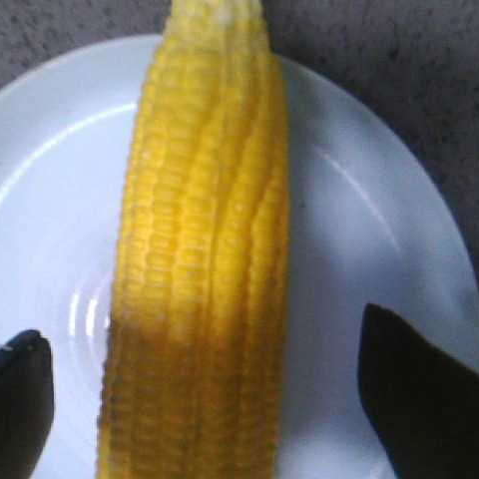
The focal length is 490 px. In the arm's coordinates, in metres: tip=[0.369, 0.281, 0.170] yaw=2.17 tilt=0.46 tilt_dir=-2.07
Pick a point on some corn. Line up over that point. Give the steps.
Corn: pixel (190, 409)
Spot straight below the gripper: (212, 362)
Gap right in the picture ~ -0.003 m
Gap up in the picture ~ -0.009 m
Picture right, in the arm's axes = (cos(yaw), sin(yaw)) = (cos(2.17), sin(2.17)) = (-0.564, 0.826)
Picture up, in the arm's axes = (-sin(yaw), cos(yaw)) = (-0.826, -0.564)
Move = gap right * picture right + gap up * picture up = -0.003 * (-0.564, 0.826) + (-0.009) * (-0.826, -0.564) = (0.009, 0.003) m
Goal = tip + move = (0.369, 0.281) + (0.009, 0.003) = (0.378, 0.284) m
Distance to move = sqrt(0.009**2 + 0.003**2) = 0.009 m
Already lined up (within 0.02 m)? 0.009 < 0.02, so yes
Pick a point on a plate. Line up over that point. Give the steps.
Plate: pixel (6, 249)
Spot straight below the gripper: (212, 362)
Gap right in the picture ~ -0.082 m
Gap up in the picture ~ 0.028 m
Picture right, in the arm's axes = (cos(yaw), sin(yaw)) = (cos(2.17), sin(2.17)) = (-0.564, 0.826)
Picture up, in the arm's axes = (-sin(yaw), cos(yaw)) = (-0.826, -0.564)
Move = gap right * picture right + gap up * picture up = -0.082 * (-0.564, 0.826) + 0.028 * (-0.826, -0.564) = (0.023, -0.084) m
Goal = tip + move = (0.369, 0.281) + (0.023, -0.084) = (0.392, 0.197) m
Distance to move = sqrt(0.023**2 + (-0.084)**2) = 0.087 m
Already lined up (within 0.02 m)? 0.087 >= 0.02, so no
